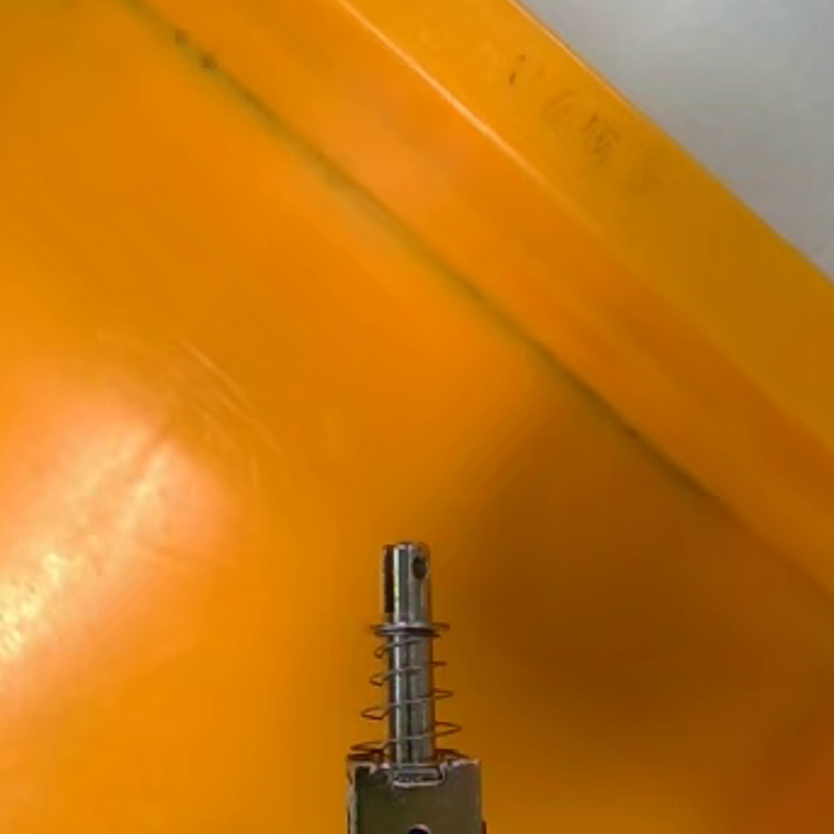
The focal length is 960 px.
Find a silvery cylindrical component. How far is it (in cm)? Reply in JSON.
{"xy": [409, 628], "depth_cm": 10.6}
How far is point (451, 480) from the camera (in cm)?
18.5
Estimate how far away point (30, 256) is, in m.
0.177
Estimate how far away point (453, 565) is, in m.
0.186
